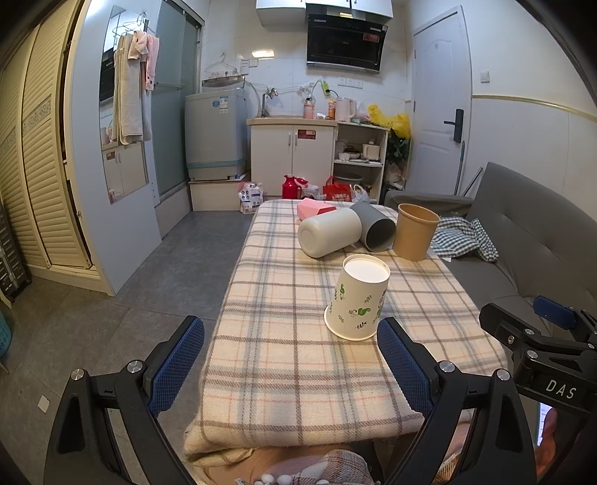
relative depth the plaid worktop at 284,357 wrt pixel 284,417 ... 0.059 m.
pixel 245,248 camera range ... 0.416 m.
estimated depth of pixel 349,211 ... 0.404 m.
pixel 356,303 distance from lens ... 0.227 m.
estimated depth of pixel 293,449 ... 0.150 m.
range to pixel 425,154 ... 1.600 m.
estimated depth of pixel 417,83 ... 1.469 m.
